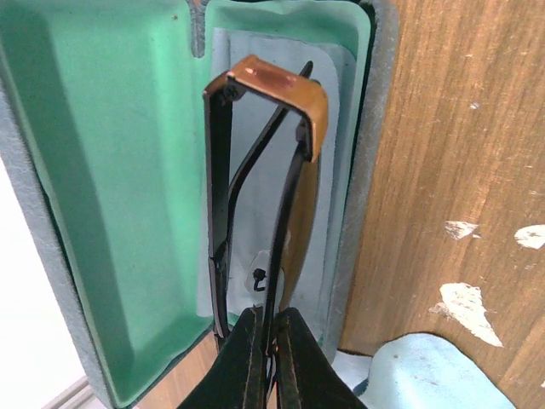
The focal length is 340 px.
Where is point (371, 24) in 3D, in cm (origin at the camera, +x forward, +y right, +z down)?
(8.3, 2.5, -4.6)

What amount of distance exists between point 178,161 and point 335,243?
0.240 feet

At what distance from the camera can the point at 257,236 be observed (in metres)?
0.147

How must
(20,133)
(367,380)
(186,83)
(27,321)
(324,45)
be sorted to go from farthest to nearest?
(27,321) → (367,380) → (186,83) → (324,45) → (20,133)

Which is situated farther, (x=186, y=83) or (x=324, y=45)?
(x=186, y=83)

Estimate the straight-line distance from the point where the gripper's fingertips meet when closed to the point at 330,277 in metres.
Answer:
0.053

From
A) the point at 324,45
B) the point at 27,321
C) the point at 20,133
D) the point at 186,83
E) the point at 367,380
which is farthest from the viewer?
the point at 27,321

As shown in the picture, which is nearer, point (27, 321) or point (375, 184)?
point (375, 184)

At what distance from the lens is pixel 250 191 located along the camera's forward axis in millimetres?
141

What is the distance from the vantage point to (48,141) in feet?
0.303

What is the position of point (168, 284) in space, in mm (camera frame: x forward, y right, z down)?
(160, -50, 37)

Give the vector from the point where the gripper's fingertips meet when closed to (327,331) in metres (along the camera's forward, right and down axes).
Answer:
(0.057, 0.025, 0.022)

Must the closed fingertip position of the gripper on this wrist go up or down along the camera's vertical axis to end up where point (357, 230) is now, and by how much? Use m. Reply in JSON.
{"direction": "up", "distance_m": 0.026}

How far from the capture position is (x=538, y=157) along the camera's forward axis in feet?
0.285

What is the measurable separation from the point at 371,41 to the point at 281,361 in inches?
3.11

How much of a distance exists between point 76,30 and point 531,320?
164 mm

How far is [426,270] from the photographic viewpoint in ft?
0.393

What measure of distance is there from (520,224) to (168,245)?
13.2 centimetres

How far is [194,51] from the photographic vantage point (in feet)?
0.391

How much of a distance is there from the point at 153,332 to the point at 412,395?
12.1 cm

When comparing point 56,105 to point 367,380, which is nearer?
point 56,105

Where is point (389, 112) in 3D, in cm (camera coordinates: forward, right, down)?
(10.5, 3.8, -3.0)

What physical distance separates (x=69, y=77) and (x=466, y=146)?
0.117m

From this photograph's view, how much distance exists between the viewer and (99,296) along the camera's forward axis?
0.123 meters

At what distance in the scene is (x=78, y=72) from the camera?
0.098 metres

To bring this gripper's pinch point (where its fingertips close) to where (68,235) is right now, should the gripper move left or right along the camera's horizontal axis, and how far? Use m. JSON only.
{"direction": "left", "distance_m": 0.062}

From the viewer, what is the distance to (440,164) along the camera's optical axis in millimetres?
102
